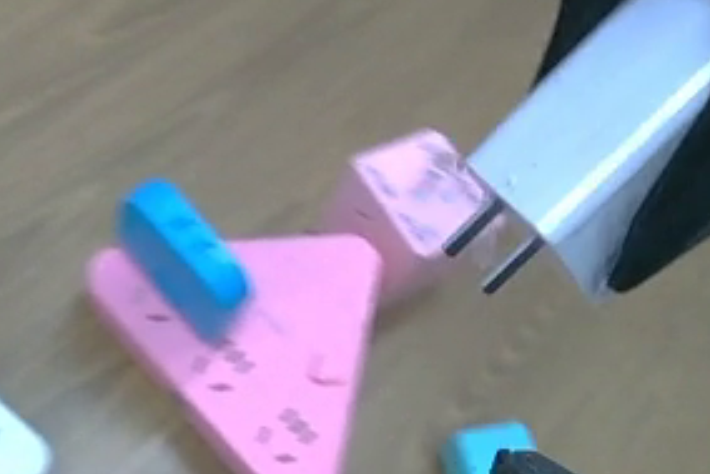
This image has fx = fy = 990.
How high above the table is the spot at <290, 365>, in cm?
~3.8 centimeters
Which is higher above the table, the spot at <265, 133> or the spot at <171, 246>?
the spot at <171, 246>
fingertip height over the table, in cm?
~27.8 centimeters
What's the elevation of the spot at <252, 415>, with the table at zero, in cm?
~3.3 centimeters
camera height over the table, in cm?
~41.6 centimeters
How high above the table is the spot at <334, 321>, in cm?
~4.3 centimeters
